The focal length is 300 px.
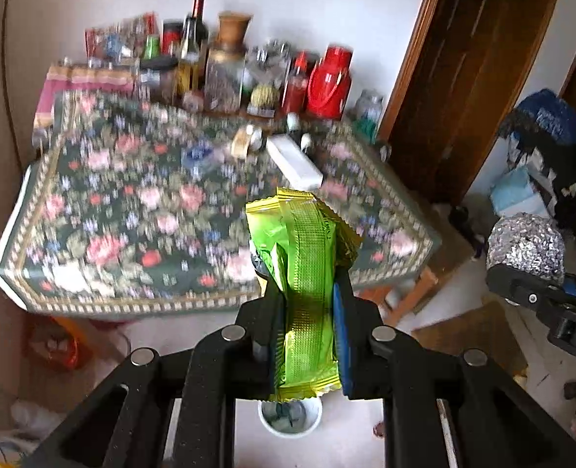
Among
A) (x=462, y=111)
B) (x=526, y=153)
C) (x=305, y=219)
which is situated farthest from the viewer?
(x=462, y=111)

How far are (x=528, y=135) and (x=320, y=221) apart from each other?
1.689m

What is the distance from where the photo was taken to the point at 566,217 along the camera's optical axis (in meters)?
0.964

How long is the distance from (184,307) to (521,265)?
0.432 metres

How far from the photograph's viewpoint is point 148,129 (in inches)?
22.62

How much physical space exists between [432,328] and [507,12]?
171.0cm

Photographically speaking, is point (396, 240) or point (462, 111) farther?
point (462, 111)

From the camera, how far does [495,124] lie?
1.350 m

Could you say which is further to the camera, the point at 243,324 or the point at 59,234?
the point at 59,234

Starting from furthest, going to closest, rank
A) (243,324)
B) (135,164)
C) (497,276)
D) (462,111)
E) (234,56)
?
(462,111)
(234,56)
(135,164)
(497,276)
(243,324)

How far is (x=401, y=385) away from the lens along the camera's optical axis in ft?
0.193

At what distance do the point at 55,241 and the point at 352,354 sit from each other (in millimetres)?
472

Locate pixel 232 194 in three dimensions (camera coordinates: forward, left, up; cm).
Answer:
(49.1, 9.3, 6.4)

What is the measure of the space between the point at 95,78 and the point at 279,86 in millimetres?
519

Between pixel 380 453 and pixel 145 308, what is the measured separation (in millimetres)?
926

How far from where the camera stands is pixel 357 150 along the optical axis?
658mm

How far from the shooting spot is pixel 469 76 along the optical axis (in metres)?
1.398

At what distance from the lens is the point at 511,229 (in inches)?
5.76

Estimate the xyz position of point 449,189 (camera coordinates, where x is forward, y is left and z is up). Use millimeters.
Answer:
(1822, -1094, 282)

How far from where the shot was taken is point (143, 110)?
0.552 meters

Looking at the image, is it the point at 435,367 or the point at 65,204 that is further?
the point at 65,204

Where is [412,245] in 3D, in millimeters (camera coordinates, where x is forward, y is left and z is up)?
(474, -207, -22)

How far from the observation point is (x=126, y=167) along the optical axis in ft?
1.615
